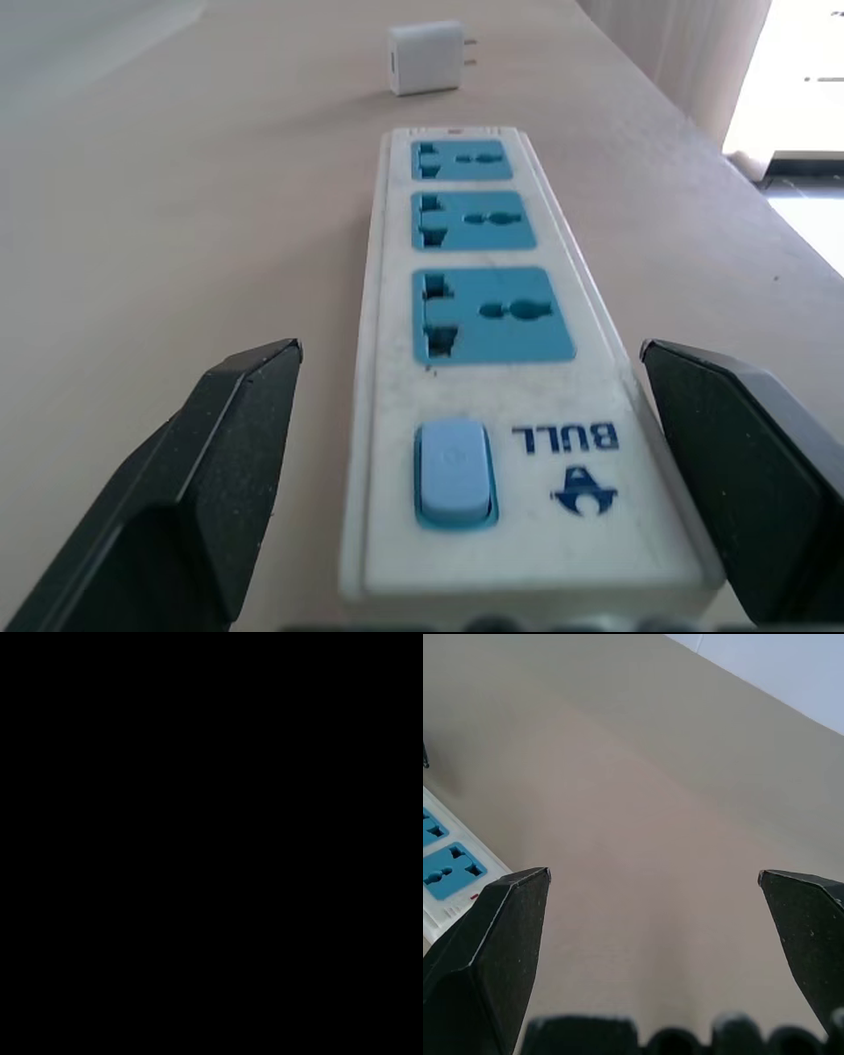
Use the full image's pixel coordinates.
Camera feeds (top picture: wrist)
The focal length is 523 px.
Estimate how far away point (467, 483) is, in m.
0.078
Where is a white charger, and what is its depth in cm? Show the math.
Pixel: (425, 57)
Edges: (389, 61), (464, 54)
Size in pixels = sqrt((464 - 389)^2 + (61 - 54)^2) = 75 px
Physical size ≈ 4.6 cm
Depth = focal length * physical size / size in pixels = 523 * 4.6 / 75 = 32.1 cm
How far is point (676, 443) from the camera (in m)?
0.090
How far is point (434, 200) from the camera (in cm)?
15.5
